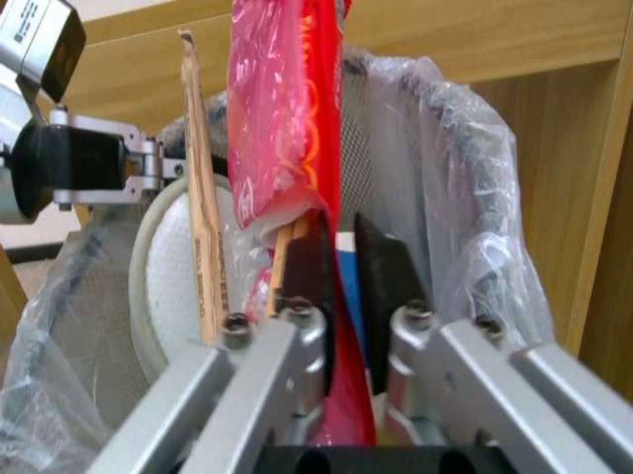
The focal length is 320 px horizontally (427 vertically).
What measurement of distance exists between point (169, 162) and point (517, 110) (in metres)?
0.49

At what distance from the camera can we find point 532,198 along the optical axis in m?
0.44

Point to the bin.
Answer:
(455, 178)

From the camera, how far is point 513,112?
0.48 m

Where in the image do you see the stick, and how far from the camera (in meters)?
(206, 224), 0.162 meters

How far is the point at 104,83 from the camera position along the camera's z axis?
1.038 feet

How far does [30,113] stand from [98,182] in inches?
1.52

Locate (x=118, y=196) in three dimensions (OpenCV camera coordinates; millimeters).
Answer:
(-117, -17, 186)

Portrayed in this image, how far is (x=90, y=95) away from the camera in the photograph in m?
0.32

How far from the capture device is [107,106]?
0.32 m

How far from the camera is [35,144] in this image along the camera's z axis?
0.562ft

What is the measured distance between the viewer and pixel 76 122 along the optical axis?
0.17 m

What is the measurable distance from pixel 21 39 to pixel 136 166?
70mm

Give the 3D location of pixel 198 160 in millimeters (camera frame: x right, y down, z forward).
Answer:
(-65, -31, 175)

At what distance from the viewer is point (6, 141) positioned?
0.16m
